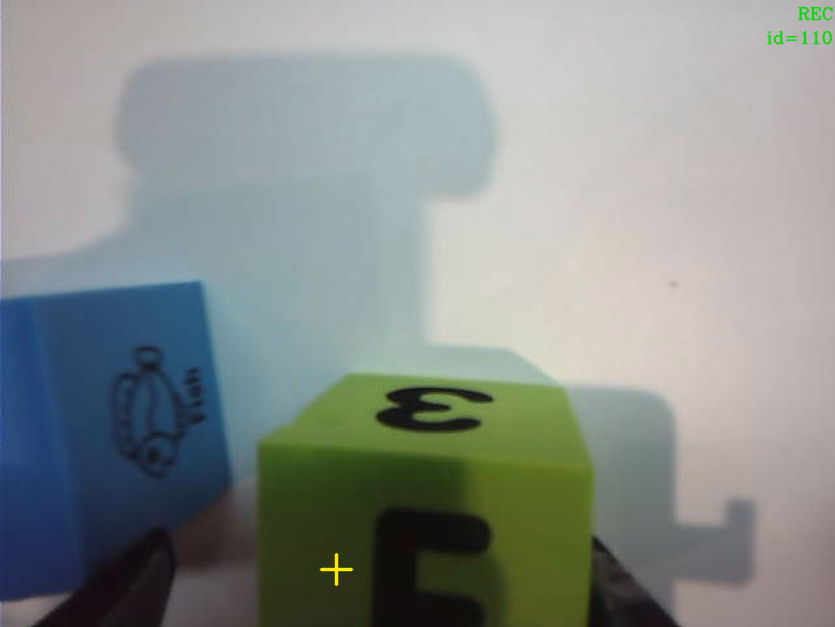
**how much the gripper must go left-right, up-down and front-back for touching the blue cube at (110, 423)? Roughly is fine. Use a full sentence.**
The TCP reaches the blue cube at (110, 423) after a tool-frame translation of 5 cm to the left, 1 cm up and 2 cm forward.

